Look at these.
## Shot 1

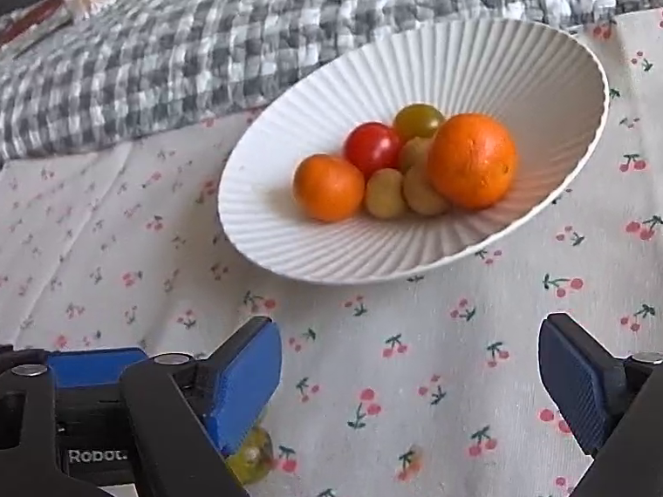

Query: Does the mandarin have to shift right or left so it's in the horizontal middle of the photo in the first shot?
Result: left
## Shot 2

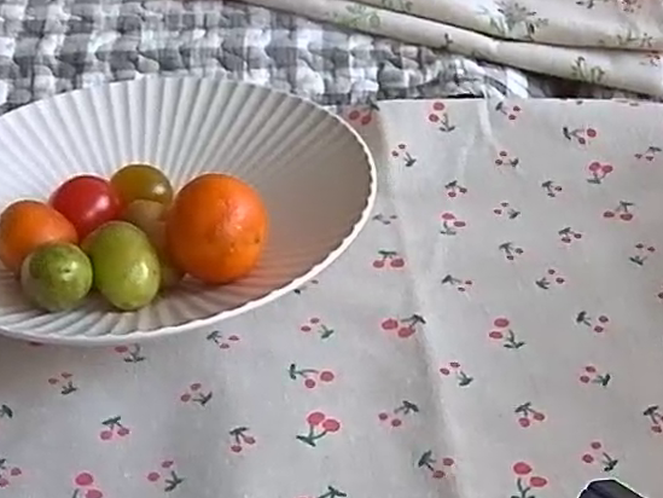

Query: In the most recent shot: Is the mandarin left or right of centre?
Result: left
